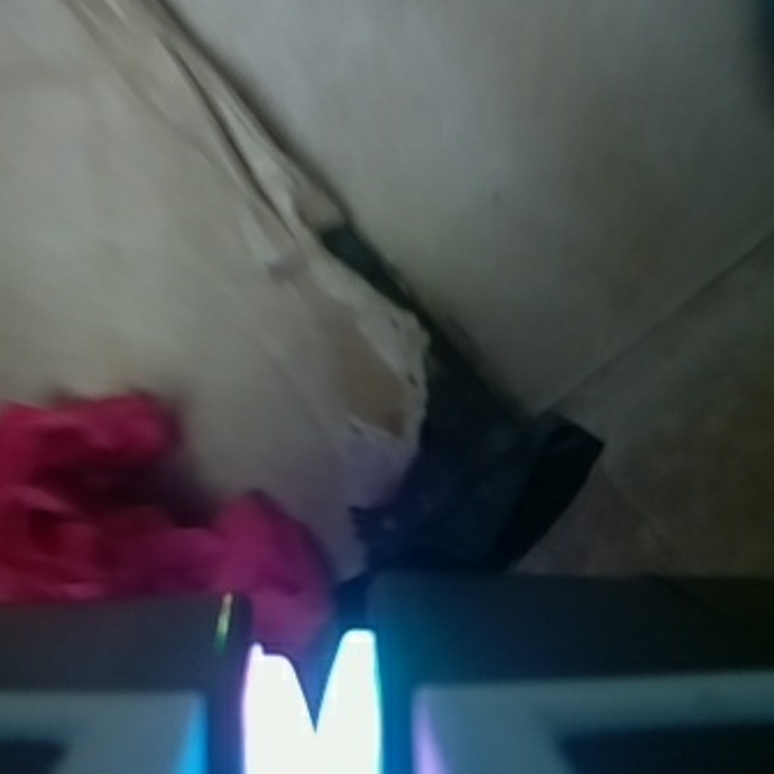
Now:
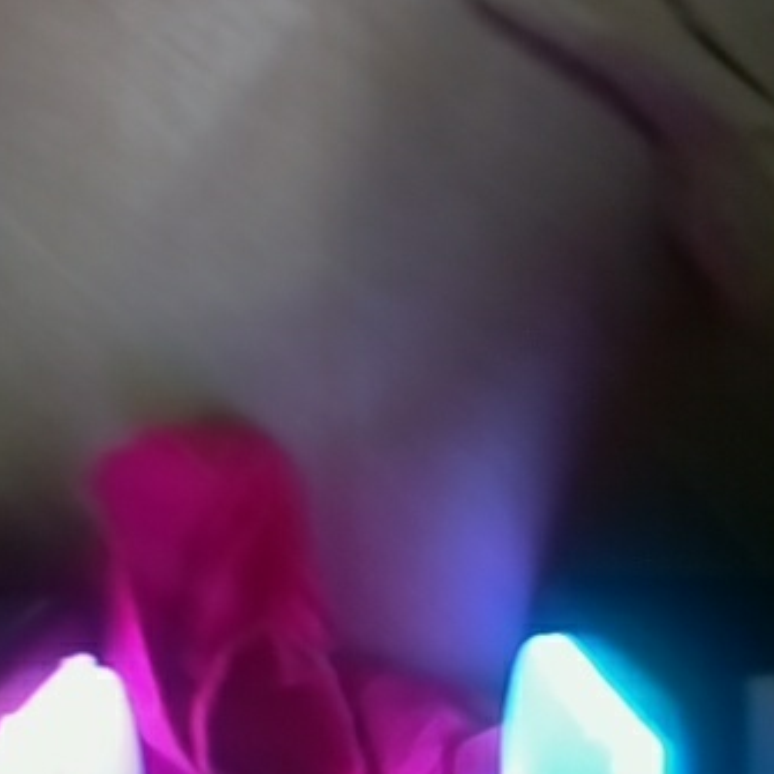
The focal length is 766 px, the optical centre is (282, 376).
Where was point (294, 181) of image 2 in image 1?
[81, 168]
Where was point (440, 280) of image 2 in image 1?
[147, 213]
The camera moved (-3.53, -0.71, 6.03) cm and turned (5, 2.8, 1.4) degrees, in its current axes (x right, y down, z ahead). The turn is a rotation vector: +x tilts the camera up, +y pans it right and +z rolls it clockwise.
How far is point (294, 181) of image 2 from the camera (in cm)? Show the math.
Match in image 1: (81, 168)
Lens distortion: small
With the camera's turn undone = (81, 168) rotated by (-5, -2.8, -1.4) degrees = (41, 241)
Shift in x = 41 − 294 = -253 px
Pixels from centre = 41 − 282 = -241 px
Depth = (focal length × move right − pixels from centre × move ahead) / shift = (766 × (-3.53) − (-241) × 6.03) / (-253) = (-2703.98 − (-1453.23)) / (-253) = -1250.75 / (-253) = 4.9 cm
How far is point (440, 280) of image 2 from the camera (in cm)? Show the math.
Match in image 1: (147, 213)
Lens distortion: small
With the camera's turn undone = (147, 213) rotated by (-5, -2.8, -1.4) degrees = (107, 284)
Shift in x = 107 − 440 = -333 px
Pixels from centre = 107 − 282 = -175 px
Depth = (focal length × move right − pixels from centre × move ahead) / shift = (766 × (-3.53) − (-175) × 6.03) / (-333) = (-2703.98 − (-1055.25)) / (-333) = -1648.73 / (-333) = 5.0 cm
